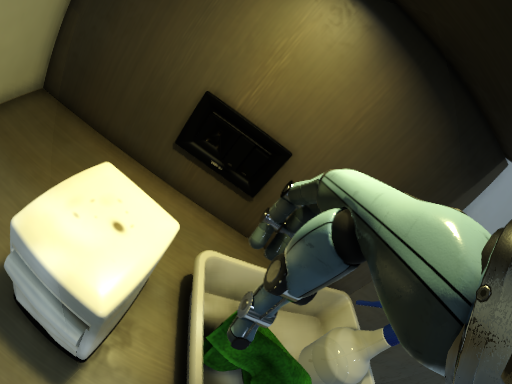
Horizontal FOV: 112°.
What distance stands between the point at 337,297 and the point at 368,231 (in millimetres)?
422

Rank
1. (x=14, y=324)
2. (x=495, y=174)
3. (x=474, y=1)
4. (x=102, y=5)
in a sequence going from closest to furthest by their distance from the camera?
(x=474, y=1) < (x=14, y=324) < (x=102, y=5) < (x=495, y=174)

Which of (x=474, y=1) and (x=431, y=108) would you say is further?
(x=431, y=108)

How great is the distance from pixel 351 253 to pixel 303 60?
320 mm

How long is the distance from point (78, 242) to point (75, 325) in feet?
0.207

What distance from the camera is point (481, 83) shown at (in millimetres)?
244

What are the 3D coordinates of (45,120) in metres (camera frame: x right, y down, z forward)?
(-0.392, -0.133, 0.364)

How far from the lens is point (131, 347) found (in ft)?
0.801

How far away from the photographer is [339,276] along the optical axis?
0.357 ft

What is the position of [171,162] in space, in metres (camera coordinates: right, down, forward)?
(-0.153, -0.053, 0.454)

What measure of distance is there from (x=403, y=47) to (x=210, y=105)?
0.306 metres

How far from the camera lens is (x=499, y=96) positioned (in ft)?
0.722

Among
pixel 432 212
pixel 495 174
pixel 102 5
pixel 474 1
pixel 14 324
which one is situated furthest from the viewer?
pixel 495 174

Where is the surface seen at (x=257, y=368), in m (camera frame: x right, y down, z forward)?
(0.002, 0.237, 0.296)

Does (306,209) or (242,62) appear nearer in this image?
(306,209)

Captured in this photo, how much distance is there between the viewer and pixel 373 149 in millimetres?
387

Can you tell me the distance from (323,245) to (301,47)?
0.319m

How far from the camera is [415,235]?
0.062 m

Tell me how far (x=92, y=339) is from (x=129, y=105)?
379mm

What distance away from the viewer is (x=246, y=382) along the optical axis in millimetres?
286

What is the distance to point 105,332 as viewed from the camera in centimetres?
19.0

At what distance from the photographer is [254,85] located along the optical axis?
366mm
